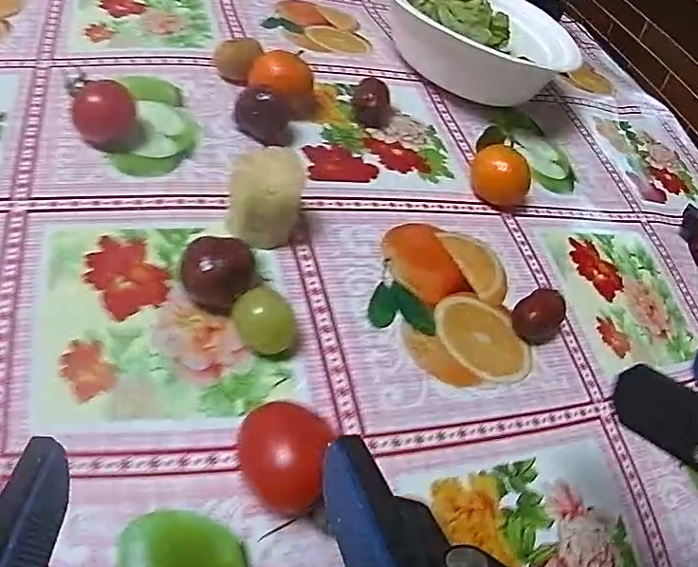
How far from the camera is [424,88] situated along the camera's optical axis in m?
0.375

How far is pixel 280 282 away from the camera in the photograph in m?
0.236

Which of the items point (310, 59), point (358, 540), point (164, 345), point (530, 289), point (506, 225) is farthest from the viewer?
point (310, 59)

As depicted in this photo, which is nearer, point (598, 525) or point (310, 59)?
point (598, 525)

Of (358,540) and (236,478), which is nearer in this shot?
(358,540)

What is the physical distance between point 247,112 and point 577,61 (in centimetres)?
23.2

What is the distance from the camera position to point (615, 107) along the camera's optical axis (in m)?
0.454

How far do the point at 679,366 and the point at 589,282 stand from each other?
0.070 m

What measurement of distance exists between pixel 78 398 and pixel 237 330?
0.061 metres

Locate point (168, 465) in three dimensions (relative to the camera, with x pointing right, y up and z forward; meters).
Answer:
(-0.056, -0.058, 0.173)

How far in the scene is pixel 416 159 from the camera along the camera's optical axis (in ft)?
1.055

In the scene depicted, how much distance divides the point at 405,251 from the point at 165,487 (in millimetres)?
152

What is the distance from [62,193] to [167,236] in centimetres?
5.4

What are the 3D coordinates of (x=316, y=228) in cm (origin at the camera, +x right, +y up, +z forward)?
(-1.4, 2.5, 26.3)

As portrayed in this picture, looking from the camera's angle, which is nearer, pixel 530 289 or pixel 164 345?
pixel 164 345

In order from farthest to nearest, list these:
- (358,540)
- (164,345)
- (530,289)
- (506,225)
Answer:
(506,225)
(530,289)
(164,345)
(358,540)

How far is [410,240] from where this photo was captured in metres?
0.276

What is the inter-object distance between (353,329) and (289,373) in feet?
0.115

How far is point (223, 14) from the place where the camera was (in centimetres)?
37.1

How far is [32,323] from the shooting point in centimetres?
18.8

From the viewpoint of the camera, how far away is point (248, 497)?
175 mm

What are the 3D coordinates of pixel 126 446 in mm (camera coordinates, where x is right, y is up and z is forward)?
(-70, -53, 173)

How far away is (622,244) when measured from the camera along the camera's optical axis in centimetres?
33.2
